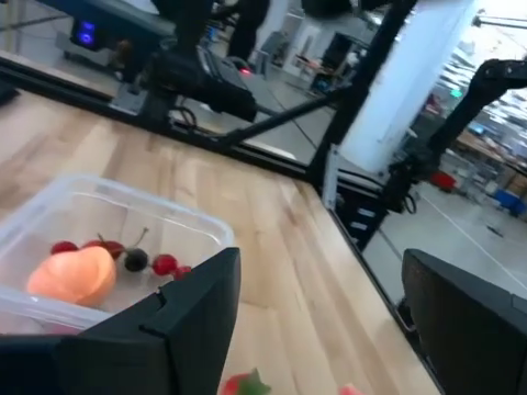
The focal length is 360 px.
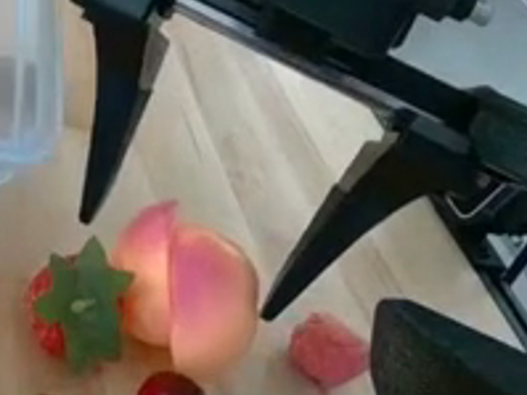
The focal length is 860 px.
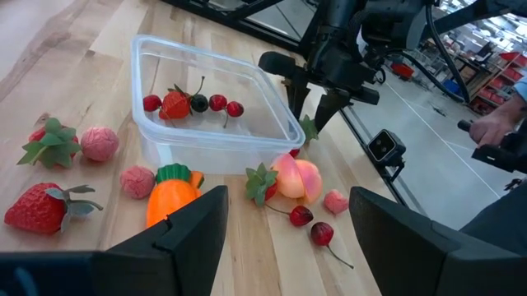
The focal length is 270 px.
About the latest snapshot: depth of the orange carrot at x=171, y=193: 20.1 cm
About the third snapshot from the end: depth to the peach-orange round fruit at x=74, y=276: 27.4 cm
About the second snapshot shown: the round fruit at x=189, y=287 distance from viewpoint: 28.2 cm
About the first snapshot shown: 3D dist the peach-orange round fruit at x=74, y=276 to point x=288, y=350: 20.2 cm
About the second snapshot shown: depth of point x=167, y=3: 27.3 cm
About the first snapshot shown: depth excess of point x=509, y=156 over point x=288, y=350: 398.8 cm
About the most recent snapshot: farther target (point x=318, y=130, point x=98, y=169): point x=318, y=130
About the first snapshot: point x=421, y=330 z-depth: 9.0 cm
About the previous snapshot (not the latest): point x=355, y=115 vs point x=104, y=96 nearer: point x=104, y=96
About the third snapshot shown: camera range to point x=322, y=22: 36.6 cm
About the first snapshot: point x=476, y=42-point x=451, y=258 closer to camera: point x=451, y=258
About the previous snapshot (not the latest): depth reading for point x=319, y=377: 32.6 cm
